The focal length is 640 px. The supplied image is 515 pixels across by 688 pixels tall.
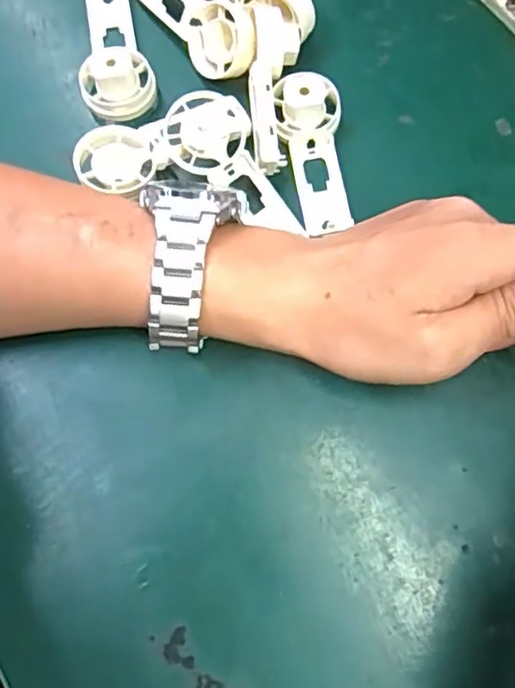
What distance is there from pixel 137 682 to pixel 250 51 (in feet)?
0.994

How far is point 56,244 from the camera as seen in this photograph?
10.53 inches

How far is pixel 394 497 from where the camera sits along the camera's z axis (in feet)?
0.985

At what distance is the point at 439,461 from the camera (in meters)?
0.304

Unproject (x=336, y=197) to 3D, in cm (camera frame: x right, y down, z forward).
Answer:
(4.3, -8.0, 33.7)

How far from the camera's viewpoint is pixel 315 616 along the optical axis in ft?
0.952

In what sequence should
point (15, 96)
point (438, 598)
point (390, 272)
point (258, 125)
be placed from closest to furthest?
1. point (390, 272)
2. point (438, 598)
3. point (258, 125)
4. point (15, 96)

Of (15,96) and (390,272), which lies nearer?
(390,272)

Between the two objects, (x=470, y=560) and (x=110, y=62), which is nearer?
(x=470, y=560)

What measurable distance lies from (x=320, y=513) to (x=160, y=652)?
0.286 ft

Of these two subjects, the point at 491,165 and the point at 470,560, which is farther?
the point at 491,165

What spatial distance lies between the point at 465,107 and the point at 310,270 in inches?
6.31

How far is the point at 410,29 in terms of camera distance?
35.7 cm

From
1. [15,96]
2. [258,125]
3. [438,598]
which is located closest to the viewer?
[438,598]

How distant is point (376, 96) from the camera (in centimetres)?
34.8

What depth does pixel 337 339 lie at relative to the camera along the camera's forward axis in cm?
25.9

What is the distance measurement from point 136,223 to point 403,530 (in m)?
0.182

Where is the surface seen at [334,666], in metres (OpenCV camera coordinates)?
(0.034, 0.134, 0.285)

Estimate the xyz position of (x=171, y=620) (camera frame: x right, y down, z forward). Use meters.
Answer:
(-0.036, 0.117, 0.292)

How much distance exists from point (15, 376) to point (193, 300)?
0.105 m

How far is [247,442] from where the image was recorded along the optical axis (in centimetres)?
30.9

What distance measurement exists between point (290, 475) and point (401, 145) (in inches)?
7.36

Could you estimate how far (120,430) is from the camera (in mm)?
311
